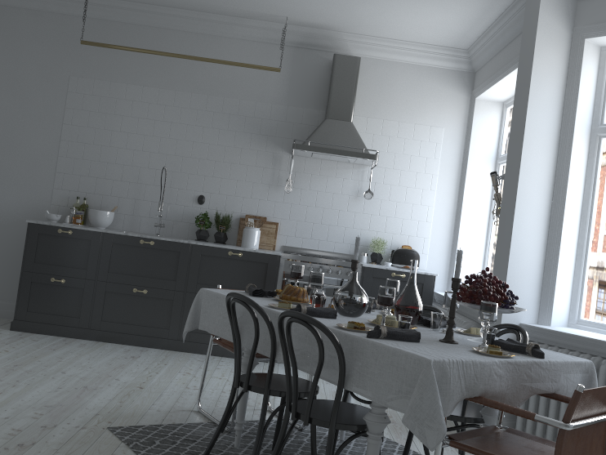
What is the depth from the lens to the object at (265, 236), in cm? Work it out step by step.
Edges: (238, 231), (277, 237)
Actual span parallel to the image plane ≈ 40.3 cm
Apparent span = √((277 - 238)² + (237 - 231)²) = 39 px
Focal length ≈ 720 px
Depth = focal length × actual span / apparent span = 720 × 40.3 / 39 = 744.0 cm
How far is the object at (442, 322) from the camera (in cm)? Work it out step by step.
Edges: (418, 321), (454, 320)
Actual span parallel to the image plane ≈ 19.8 cm
Apparent span = √((454 - 418)² + (321 - 320)²) = 36 px
Depth = focal length × actual span / apparent span = 720 × 19.8 / 36 = 396.0 cm
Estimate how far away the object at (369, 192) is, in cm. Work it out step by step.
Edges: (372, 167), (372, 199)
Actual span parallel to the image plane ≈ 32.5 cm
Apparent span = 199 - 167 = 32 px
Depth = focal length × actual span / apparent span = 720 × 32.5 / 32 = 731.2 cm
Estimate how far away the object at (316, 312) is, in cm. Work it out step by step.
Edges: (290, 308), (337, 315)
Actual span parallel to the image plane ≈ 23.9 cm
Apparent span = √((337 - 290)² + (315 - 308)²) = 48 px
Depth = focal length × actual span / apparent span = 720 × 23.9 / 48 = 358.5 cm
